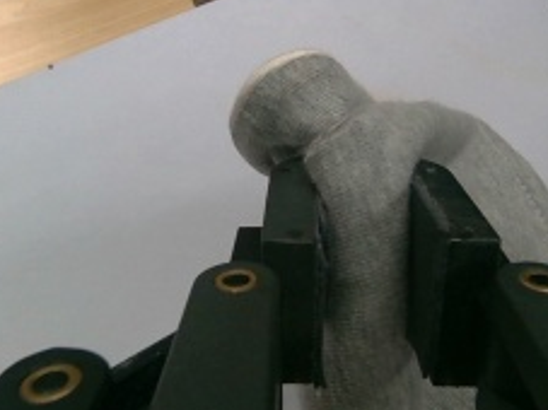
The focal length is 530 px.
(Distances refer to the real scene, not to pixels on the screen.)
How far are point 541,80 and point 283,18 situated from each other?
0.20 meters

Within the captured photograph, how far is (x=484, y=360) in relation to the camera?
77 mm

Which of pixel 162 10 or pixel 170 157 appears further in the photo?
pixel 162 10

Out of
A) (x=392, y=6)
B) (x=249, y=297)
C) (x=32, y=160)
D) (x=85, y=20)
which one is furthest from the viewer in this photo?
(x=392, y=6)

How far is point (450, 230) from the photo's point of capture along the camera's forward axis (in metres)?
0.08

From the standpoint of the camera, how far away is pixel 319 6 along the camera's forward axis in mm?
387

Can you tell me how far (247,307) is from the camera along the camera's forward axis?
69 mm

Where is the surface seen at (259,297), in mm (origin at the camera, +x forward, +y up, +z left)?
(71, -12, 2)

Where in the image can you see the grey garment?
[370, 218]

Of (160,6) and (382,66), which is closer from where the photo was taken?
(382,66)

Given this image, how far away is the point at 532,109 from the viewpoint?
360mm

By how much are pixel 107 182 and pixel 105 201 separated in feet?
0.04

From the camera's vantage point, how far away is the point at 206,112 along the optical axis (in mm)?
311

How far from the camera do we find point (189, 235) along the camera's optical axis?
265 millimetres

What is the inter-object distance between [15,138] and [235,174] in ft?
0.38

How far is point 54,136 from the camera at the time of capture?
285 mm

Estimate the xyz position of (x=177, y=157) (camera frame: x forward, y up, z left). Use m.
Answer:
(0.290, 0.026, 0.052)

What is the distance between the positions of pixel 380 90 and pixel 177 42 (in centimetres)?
13.6
